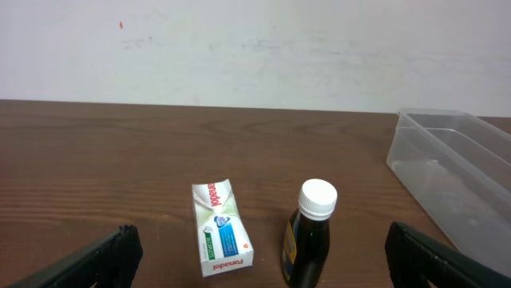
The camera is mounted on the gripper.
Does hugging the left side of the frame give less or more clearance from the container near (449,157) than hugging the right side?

More.

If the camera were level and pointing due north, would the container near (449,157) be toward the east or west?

East.

